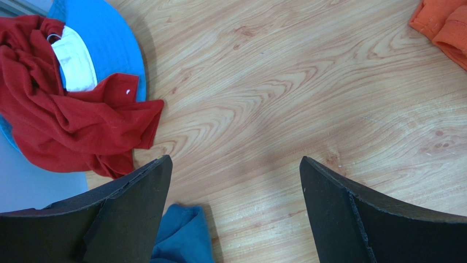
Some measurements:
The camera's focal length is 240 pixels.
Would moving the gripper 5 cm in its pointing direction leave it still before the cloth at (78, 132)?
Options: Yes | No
Yes

